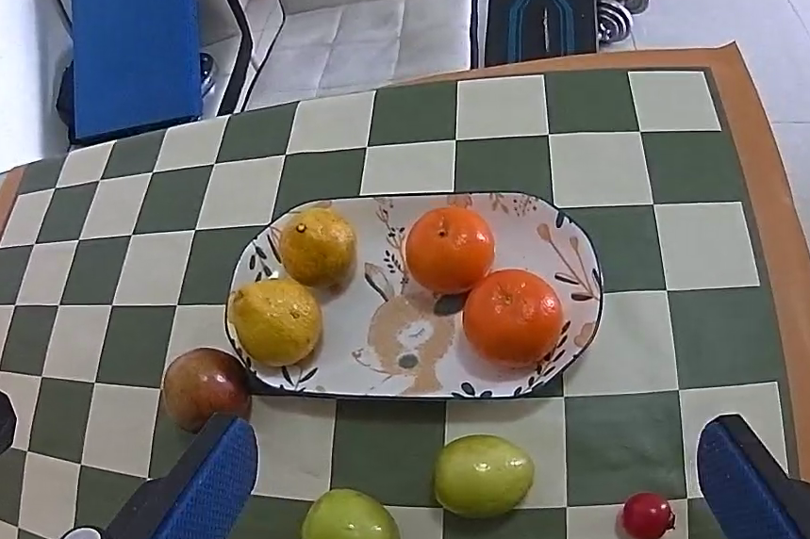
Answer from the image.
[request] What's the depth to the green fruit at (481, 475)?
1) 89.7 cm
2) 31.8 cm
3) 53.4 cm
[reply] 2
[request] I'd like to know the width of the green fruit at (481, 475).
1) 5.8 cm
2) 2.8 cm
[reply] 1
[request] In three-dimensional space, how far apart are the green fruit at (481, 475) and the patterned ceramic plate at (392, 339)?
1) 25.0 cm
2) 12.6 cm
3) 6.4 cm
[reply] 2
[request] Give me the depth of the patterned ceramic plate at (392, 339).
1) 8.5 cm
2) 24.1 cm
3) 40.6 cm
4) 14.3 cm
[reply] 3
